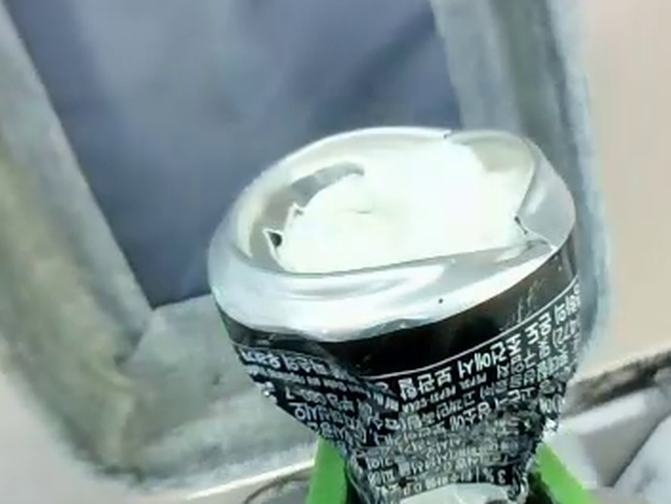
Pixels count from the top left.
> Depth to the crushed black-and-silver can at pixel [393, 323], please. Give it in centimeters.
Approximately 8.8 cm
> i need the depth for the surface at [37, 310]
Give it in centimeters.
Approximately 27.5 cm
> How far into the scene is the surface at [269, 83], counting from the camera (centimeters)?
Approximately 27.5 cm
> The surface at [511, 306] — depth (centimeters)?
Approximately 9.0 cm
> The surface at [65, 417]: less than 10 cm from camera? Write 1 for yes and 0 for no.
0
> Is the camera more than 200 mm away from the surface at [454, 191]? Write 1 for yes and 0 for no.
0
